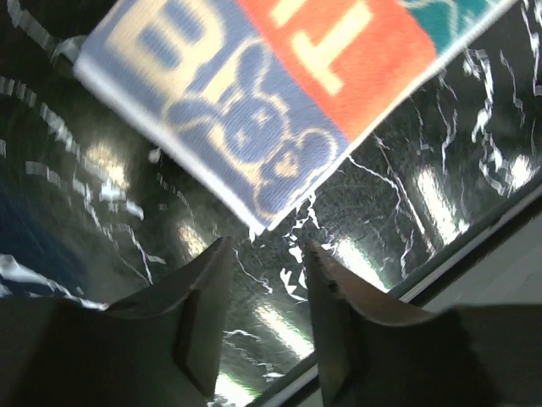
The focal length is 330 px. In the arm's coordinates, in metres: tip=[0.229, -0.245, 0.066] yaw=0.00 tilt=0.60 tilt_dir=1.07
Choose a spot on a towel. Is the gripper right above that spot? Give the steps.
Towel: pixel (258, 92)
Where the gripper would land: (251, 224)
Offset right in the picture: about 0.005 m
Offset up in the picture: about 0.067 m
Picture right, in the arm's axes = (cos(yaw), sin(yaw)) = (cos(0.00), sin(0.00)) = (1.000, 0.000)
Picture up, in the arm's axes = (-sin(yaw), cos(yaw)) = (0.000, 1.000)
Move = offset right * picture right + offset up * picture up = 0.005 * (1.000, 0.000) + 0.067 * (0.000, 1.000) = (0.005, 0.067) m
Target = tip + move = (0.229, -0.245) + (0.005, 0.067) = (0.234, -0.178) m
Distance to move = sqrt(0.005^2 + 0.067^2) = 0.067 m
Lined up (within 0.02 m)? 0.067 >= 0.02, so no
